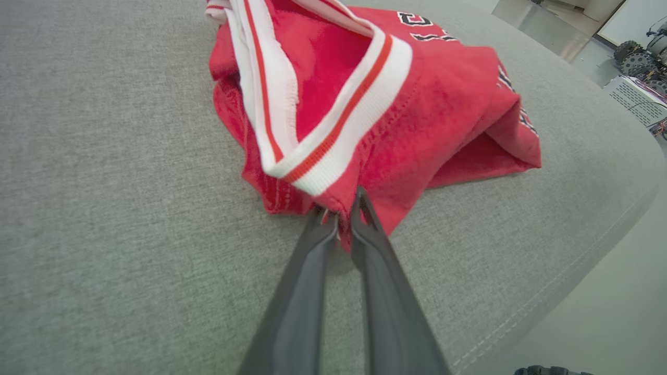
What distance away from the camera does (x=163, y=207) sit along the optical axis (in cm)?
10.5

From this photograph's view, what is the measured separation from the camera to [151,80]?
0.138m

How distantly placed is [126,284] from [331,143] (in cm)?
9.0

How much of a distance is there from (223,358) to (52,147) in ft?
0.376

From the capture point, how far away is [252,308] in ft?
0.320

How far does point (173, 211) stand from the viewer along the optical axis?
0.344 feet

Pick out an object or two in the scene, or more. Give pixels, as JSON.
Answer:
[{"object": "red cloth", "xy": [443, 104]}]

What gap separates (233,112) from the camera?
0.132 m

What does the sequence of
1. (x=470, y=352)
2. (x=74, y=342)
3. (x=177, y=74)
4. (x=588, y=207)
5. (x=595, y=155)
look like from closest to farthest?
(x=74, y=342) → (x=470, y=352) → (x=177, y=74) → (x=588, y=207) → (x=595, y=155)

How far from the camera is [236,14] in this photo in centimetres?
13.2

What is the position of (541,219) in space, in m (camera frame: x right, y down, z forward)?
(0.145, 0.028, 0.172)

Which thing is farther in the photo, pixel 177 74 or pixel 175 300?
pixel 177 74

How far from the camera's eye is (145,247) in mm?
96

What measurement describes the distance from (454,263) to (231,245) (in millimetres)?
113

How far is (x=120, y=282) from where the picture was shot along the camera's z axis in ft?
0.291

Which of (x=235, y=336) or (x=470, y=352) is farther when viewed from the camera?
(x=470, y=352)

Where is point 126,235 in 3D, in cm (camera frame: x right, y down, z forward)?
(-8.0, 2.2, 9.6)

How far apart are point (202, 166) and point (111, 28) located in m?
0.128
